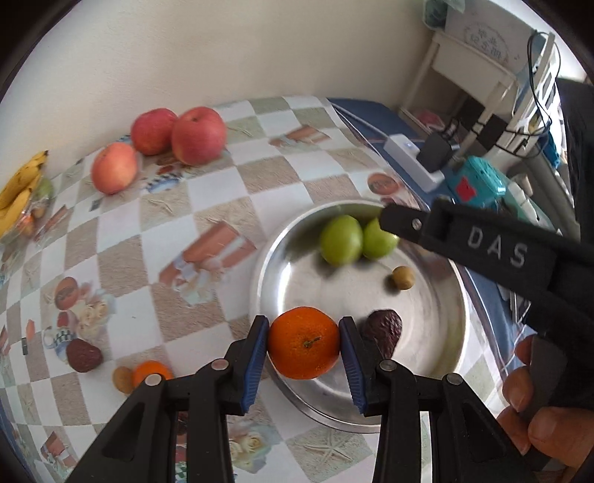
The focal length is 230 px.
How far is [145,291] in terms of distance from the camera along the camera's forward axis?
187mm

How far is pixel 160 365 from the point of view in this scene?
151mm

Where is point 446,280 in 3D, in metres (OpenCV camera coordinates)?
(0.170, 0.022, 0.228)

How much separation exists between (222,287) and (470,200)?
40.3 cm

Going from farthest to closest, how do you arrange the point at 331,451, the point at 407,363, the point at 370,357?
the point at 407,363
the point at 331,451
the point at 370,357

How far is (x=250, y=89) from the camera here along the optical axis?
0.329 metres

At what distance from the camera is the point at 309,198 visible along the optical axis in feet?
0.836

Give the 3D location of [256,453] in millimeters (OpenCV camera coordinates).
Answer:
(-39, 168, 144)

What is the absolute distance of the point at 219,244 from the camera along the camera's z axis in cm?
21.7

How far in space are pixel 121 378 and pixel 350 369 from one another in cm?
19.0

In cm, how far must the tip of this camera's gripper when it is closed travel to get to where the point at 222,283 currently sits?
10.6

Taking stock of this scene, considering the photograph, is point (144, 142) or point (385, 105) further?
point (385, 105)

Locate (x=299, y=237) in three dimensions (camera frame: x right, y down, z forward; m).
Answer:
(-0.001, -0.023, 0.221)

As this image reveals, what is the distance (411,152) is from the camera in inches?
12.48

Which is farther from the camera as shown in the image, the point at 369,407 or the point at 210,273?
the point at 210,273

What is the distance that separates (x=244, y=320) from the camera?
0.197 metres

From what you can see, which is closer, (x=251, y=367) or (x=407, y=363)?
(x=251, y=367)

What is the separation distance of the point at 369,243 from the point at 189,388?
0.673ft

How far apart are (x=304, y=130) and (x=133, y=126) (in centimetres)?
26.8

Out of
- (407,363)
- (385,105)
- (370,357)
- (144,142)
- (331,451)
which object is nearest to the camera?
(370,357)

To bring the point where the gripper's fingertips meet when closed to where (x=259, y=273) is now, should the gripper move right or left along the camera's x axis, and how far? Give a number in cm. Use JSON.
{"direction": "left", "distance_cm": 3.3}

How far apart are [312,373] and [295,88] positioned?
0.480m

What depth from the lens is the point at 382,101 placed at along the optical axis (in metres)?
0.459

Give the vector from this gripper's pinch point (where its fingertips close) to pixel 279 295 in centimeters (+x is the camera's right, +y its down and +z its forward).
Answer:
(-1.9, -0.4, 7.4)

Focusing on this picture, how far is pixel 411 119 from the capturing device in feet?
1.493

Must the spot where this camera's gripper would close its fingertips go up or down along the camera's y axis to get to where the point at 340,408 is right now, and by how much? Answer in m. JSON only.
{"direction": "down", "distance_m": 0.090}

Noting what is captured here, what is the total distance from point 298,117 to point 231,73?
0.151m
